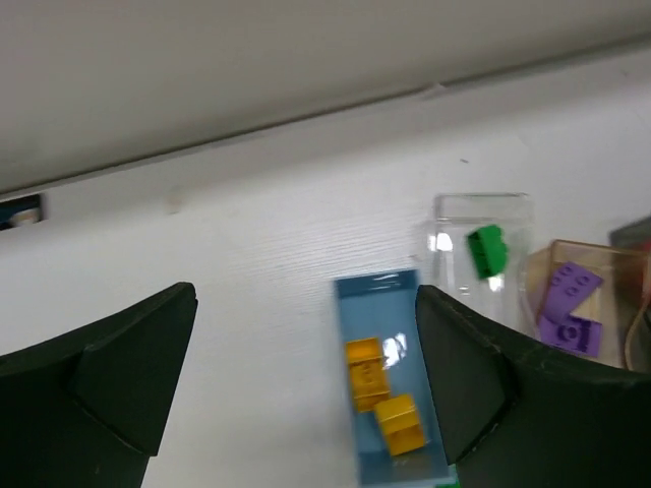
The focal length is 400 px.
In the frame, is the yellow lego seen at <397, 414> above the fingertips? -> No.
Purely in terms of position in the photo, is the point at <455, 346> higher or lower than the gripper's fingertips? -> The point at <455, 346> is lower in the photo.
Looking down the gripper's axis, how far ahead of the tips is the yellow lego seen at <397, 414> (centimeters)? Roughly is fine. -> About 2 cm along the axis.
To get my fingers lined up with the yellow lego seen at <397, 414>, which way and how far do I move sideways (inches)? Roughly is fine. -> Around 3 in to the right.
